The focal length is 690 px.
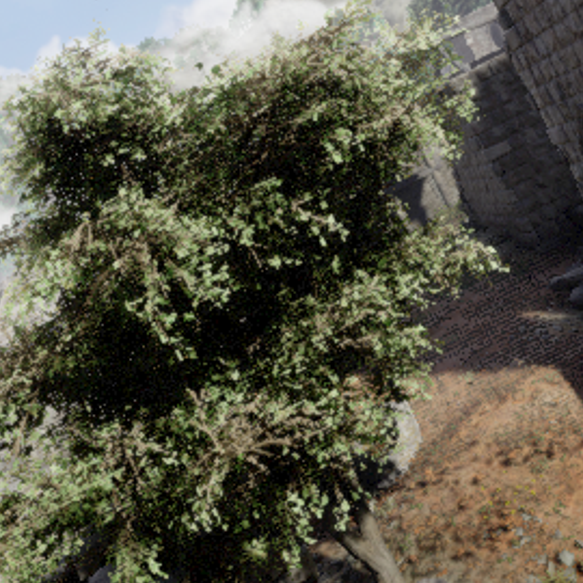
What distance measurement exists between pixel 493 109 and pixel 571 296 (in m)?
6.07

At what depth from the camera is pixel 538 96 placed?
1333 centimetres

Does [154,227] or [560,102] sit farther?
[560,102]

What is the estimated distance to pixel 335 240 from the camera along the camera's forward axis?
26.6ft

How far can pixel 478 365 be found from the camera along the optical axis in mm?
14091

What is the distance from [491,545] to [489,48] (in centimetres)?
6120

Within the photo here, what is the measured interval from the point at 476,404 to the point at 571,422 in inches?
79.8

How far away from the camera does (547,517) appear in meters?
9.71

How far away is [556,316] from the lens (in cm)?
1516

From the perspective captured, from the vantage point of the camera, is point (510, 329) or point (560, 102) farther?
point (510, 329)

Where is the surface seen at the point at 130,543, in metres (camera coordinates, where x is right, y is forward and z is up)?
(-1.34, 6.15, -1.97)

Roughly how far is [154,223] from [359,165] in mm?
2369

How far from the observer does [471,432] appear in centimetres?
1168

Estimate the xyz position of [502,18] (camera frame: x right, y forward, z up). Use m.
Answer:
(4.05, 12.62, 5.31)

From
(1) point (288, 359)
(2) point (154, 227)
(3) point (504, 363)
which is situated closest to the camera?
(2) point (154, 227)

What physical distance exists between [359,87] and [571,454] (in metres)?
6.53

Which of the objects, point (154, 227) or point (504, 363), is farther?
point (504, 363)

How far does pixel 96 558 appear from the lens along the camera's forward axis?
13703 mm

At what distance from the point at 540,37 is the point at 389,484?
810cm

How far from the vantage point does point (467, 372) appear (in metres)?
13.9

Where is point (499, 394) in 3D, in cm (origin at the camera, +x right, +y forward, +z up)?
(355, 1250, -159)

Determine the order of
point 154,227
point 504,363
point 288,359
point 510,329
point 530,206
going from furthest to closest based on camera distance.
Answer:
point 530,206 → point 510,329 → point 504,363 → point 288,359 → point 154,227

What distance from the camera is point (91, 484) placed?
5460 mm
